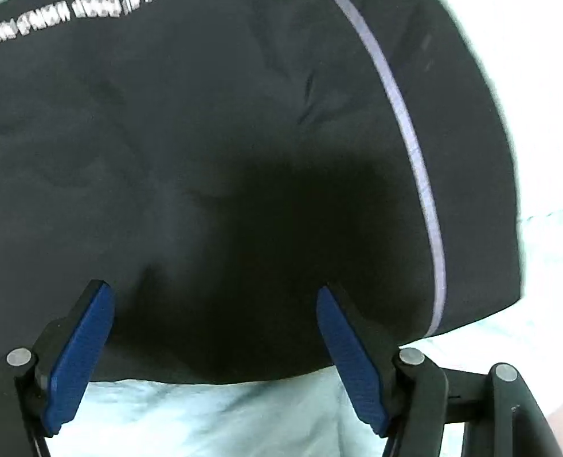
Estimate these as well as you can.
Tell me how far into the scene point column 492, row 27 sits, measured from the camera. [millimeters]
Maybe 228 mm.
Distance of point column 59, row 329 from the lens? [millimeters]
Point column 59, row 329 sits about 81 mm away.
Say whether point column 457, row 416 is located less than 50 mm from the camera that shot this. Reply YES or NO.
NO
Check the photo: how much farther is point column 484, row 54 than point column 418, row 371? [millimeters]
Just about 146 mm.
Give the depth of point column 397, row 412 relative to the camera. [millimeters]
70 mm from the camera.
